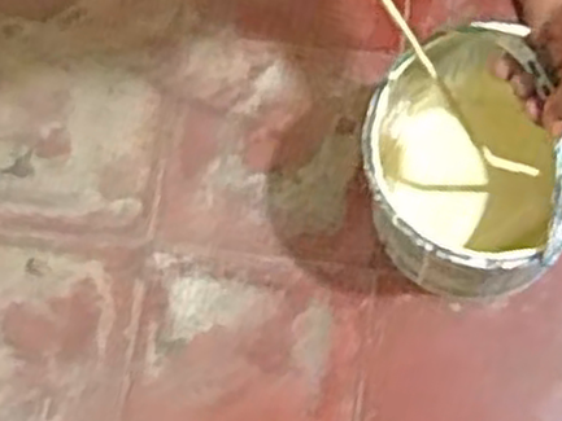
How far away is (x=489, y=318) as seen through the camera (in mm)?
832

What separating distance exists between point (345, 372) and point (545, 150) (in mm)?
254

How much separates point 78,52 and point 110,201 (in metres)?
0.148

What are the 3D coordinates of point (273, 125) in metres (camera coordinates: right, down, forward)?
(-0.007, -0.078, 0.880)

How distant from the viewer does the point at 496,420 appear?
2.671ft

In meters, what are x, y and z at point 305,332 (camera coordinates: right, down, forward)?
(0.022, 0.105, 0.844)

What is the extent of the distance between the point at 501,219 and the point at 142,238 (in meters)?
0.315

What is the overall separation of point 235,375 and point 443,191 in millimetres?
239

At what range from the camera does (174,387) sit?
849 millimetres

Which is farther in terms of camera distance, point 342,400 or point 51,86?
point 51,86

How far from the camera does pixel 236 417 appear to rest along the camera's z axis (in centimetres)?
83.9

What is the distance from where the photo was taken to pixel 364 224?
85.7 centimetres

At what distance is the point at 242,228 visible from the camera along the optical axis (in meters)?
0.863

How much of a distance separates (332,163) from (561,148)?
0.327m

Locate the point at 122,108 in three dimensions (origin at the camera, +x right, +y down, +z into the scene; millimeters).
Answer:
(-144, -94, 904)

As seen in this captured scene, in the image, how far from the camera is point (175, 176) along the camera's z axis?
0.882m

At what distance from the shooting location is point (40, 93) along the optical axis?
0.911 metres

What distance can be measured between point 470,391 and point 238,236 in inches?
9.54

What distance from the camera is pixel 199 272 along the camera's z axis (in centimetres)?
85.8
